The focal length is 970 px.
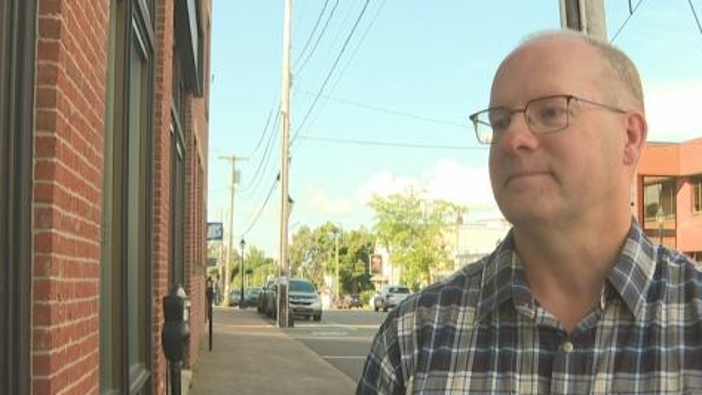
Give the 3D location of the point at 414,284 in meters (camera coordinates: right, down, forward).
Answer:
(5.16, 7.01, 77.67)

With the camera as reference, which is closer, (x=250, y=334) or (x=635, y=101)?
(x=635, y=101)

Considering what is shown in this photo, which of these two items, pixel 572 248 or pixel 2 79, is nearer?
pixel 572 248

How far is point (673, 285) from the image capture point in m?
1.77

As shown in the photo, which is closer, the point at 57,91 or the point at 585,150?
the point at 585,150

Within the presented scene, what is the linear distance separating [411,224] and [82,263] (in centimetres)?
7495

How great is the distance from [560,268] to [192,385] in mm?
11225

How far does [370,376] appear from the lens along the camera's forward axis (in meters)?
1.90

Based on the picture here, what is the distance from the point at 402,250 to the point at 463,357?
7689 centimetres

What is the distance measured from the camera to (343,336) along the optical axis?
2564 centimetres

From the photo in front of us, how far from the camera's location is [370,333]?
26.9 metres

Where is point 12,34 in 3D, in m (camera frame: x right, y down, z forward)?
(-1.04, -0.50, 3.07)

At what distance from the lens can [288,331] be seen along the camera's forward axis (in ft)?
89.8

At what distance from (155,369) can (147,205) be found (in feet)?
4.40

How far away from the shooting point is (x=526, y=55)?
73.1 inches

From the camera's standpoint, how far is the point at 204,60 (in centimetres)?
1681

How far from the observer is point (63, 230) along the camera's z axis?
3.38 metres

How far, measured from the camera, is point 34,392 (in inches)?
124

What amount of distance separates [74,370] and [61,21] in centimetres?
128

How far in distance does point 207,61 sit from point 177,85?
24.2 ft

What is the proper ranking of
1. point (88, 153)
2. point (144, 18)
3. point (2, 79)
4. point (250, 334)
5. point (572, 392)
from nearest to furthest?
point (572, 392)
point (2, 79)
point (88, 153)
point (144, 18)
point (250, 334)

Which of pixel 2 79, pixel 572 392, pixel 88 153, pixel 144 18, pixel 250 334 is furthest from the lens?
pixel 250 334

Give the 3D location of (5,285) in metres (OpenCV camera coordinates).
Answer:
(-1.06, 0.27, 3.02)
